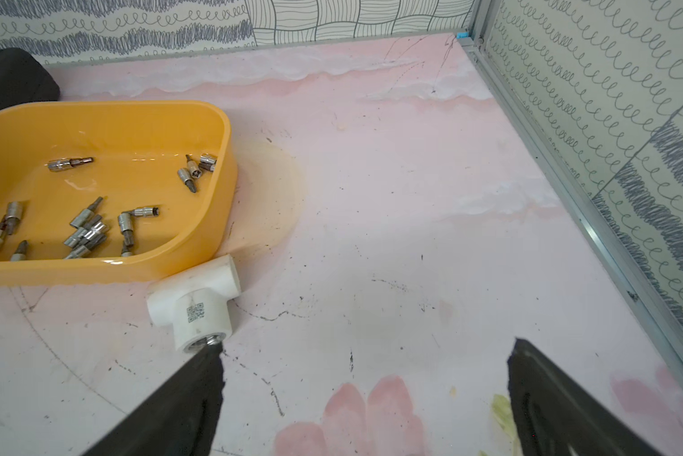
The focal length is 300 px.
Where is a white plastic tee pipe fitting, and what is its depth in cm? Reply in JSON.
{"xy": [188, 299], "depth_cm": 22.4}
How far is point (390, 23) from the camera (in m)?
0.52
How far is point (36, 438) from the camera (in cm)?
20.6
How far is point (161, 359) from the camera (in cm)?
23.4
